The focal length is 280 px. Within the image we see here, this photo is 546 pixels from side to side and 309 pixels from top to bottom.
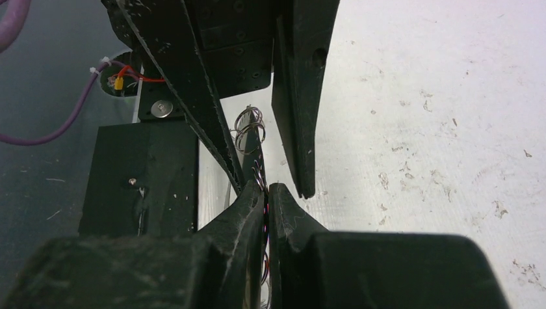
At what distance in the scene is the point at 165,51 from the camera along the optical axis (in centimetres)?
11.0

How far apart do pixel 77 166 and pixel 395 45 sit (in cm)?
49.5

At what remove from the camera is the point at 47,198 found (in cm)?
33.9

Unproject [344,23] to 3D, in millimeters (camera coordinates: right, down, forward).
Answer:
(122, -221, 475)

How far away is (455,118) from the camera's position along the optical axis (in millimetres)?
384

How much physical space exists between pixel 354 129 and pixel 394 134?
0.175 feet

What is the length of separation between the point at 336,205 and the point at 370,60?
24.4 centimetres

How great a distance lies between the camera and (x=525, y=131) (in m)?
0.37

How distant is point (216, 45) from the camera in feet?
0.46

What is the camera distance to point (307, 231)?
82 mm

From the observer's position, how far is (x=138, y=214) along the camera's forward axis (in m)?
0.33

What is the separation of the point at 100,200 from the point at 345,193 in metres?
0.29

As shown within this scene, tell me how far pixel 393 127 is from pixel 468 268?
37.8 centimetres

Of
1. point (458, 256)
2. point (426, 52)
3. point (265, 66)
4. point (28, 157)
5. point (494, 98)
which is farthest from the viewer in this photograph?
point (426, 52)

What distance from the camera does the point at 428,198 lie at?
334 mm

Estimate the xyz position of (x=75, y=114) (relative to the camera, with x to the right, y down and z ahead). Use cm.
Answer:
(-26.9, -5.4, 37.8)

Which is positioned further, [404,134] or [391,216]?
[404,134]

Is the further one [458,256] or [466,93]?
[466,93]

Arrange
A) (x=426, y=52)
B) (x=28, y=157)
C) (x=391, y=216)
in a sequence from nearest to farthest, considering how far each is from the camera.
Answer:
1. (x=391, y=216)
2. (x=28, y=157)
3. (x=426, y=52)

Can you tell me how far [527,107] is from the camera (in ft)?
1.28

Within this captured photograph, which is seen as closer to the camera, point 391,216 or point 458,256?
point 458,256

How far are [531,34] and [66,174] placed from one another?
72.2 cm

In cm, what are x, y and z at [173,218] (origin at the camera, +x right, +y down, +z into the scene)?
(-11.6, 7.4, 32.7)
